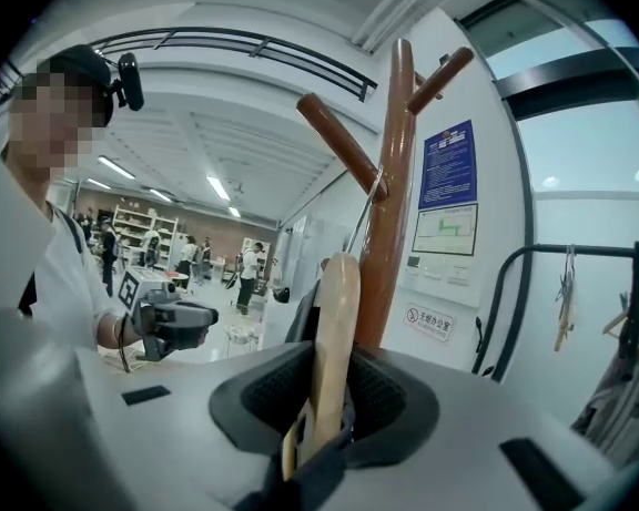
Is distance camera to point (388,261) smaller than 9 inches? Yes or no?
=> Yes
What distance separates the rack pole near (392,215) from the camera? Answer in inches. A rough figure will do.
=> 5 inches
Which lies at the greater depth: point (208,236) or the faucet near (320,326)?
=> I can't spot any faucet.
